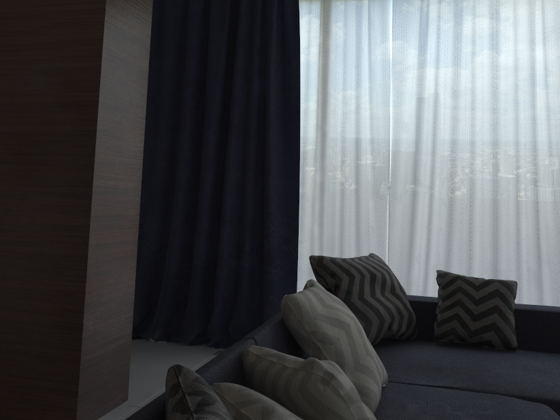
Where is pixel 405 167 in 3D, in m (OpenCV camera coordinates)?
(0.84, -0.28, 4.02)

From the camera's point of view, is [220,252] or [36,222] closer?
[36,222]

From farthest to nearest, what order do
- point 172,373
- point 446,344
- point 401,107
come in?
point 401,107, point 446,344, point 172,373

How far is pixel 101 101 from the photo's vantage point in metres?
2.66

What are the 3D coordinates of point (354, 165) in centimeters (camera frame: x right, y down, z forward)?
(50, -30, 407)

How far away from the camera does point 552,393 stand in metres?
2.44

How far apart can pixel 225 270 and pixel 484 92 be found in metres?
2.10

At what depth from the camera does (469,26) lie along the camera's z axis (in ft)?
12.8

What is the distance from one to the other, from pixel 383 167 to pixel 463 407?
206 cm

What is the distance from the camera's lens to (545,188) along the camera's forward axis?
3800 millimetres

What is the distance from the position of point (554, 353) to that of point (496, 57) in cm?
182

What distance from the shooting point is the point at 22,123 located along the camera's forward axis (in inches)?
108

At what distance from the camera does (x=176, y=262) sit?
4279 millimetres

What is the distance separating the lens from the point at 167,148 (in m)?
4.32

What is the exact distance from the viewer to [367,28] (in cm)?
402

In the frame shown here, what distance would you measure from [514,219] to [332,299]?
203 centimetres

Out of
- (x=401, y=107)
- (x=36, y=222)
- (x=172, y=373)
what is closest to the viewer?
(x=172, y=373)

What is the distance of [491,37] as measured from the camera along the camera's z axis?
380cm

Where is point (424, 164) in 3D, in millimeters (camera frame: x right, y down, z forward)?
(961, -303, 3988)

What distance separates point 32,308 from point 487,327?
2148mm

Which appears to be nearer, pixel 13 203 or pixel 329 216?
pixel 13 203

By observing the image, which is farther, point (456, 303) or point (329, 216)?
point (329, 216)

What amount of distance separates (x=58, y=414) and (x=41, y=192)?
96 centimetres
